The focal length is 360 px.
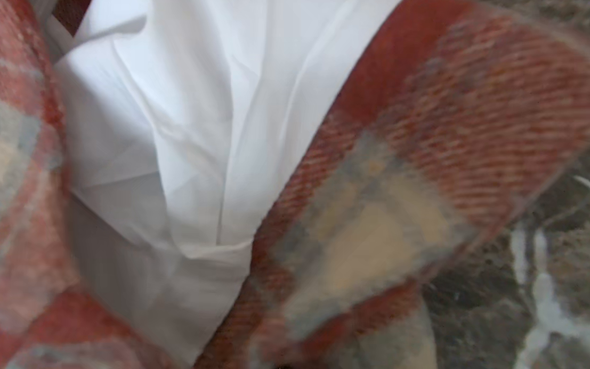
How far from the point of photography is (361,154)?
0.097m

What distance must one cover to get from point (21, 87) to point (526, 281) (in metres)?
0.162

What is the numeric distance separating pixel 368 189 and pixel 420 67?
0.097 ft

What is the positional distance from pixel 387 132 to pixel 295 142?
0.023m

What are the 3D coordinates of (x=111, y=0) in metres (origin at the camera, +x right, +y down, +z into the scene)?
(-0.054, -0.051, 0.094)

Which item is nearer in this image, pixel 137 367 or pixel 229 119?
pixel 137 367

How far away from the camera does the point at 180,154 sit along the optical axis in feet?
0.309

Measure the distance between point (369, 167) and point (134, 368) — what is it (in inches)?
2.79

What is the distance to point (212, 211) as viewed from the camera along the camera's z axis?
0.099 meters

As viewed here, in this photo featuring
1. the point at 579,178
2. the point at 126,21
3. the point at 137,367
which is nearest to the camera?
the point at 137,367

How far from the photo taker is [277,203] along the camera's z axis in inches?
4.07

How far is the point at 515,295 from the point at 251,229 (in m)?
0.084

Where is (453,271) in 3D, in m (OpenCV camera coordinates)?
(0.049, 0.026, 0.130)

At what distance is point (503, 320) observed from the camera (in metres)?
0.129

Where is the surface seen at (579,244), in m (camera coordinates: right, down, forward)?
(0.081, 0.016, 0.127)

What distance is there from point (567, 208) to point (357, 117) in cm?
7.3

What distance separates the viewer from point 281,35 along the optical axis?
97mm

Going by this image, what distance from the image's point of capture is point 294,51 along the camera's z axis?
0.098 meters

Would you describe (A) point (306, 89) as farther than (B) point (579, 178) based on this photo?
No

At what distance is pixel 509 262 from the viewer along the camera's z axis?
129 millimetres

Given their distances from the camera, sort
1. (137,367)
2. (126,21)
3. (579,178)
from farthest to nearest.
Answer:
(579,178) > (126,21) > (137,367)

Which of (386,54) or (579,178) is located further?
(579,178)

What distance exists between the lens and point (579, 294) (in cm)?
12.7
